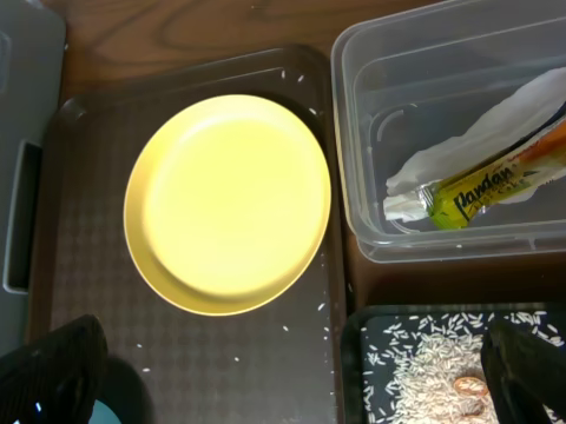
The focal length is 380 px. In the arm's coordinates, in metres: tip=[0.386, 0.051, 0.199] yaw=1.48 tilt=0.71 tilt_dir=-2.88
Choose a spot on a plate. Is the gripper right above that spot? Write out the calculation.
Plate: at (228, 196)
Spot straight below the gripper: (367, 316)
Error right in the image ≈ -0.115 m
Error up in the image ≈ 0.100 m
Image right, in the arm's axes = (cos(yaw), sin(yaw)) = (cos(1.48), sin(1.48)) = (0.091, 0.996)
Image up, in the arm's axes = (-sin(yaw), cos(yaw)) = (-0.996, 0.091)
Move = error right × image right + error up × image up = -0.115 × (0.091, 0.996) + 0.100 × (-0.996, 0.091) = (-0.110, -0.105) m
Goal = tip + move = (0.386, 0.051) + (-0.110, -0.105) = (0.276, -0.054) m
Distance to move = √((-0.110)² + (-0.105)²) = 0.152 m
Lined up (within 0.02 m)? 0.152 ≥ 0.02, so no
